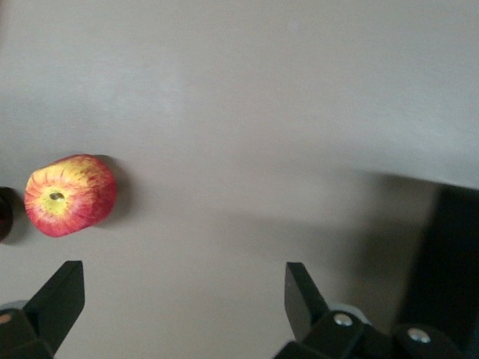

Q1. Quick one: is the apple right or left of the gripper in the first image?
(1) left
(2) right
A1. 1

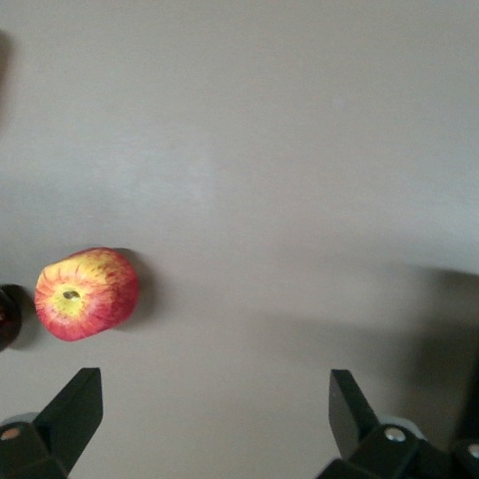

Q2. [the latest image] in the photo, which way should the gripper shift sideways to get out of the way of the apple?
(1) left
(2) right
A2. 2

